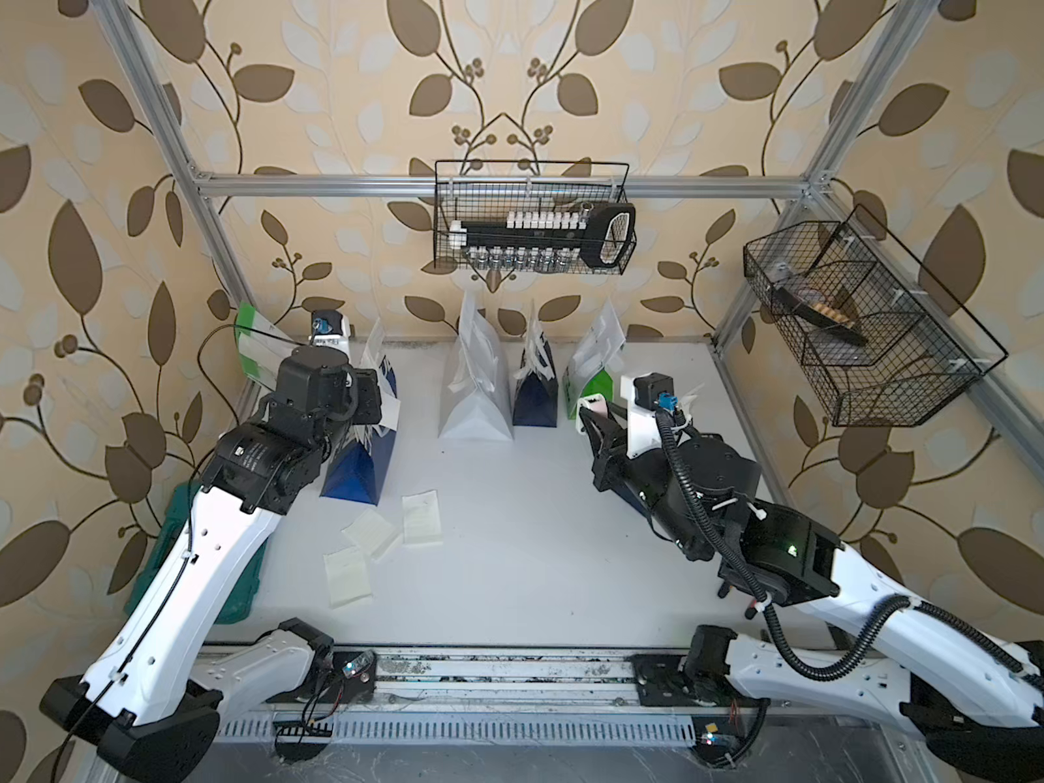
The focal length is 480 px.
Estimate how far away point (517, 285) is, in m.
1.133
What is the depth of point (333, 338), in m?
0.564
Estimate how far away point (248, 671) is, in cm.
53.6
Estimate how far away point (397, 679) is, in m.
0.766
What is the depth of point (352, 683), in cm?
74.3
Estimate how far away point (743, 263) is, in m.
0.891
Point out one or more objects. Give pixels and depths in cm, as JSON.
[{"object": "black socket set holder", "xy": [601, 235], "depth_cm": 85.1}, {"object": "dark navy small bag", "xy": [541, 355], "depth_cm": 97.9}]
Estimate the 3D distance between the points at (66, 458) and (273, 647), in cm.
39.6
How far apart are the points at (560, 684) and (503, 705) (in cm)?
9.6
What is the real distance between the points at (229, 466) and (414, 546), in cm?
53.0
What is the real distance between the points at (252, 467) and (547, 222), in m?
0.637
